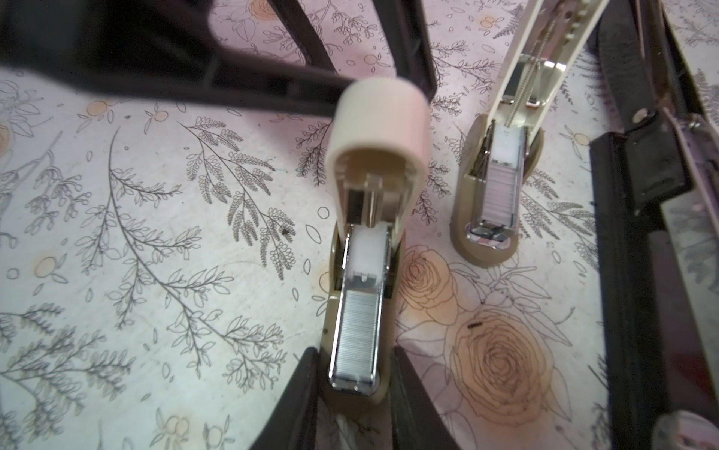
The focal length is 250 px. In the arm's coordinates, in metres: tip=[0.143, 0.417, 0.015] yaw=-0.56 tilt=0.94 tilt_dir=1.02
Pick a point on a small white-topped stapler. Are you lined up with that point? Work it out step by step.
Small white-topped stapler: at (505, 138)
Spot straight below the gripper: (352, 362)
Error right in the picture ≈ 0.072 m
Error up in the picture ≈ 0.085 m
Picture right, in the arm's axes = (cos(yaw), sin(yaw)) = (cos(-0.56), sin(-0.56)) = (0.847, -0.531)
Picture up, in the arm's axes = (-sin(yaw), cos(yaw)) = (0.531, 0.847)
Move = error right * picture right + error up * picture up = 0.072 * (0.847, -0.531) + 0.085 * (0.531, 0.847) = (0.106, 0.034) m
Target = tip + move = (0.143, 0.417) + (0.106, 0.034) = (0.249, 0.451) m
Length of the move = sqrt(0.106^2 + 0.034^2) = 0.111 m
Lined up (within 0.02 m)? 0.111 >= 0.02, so no
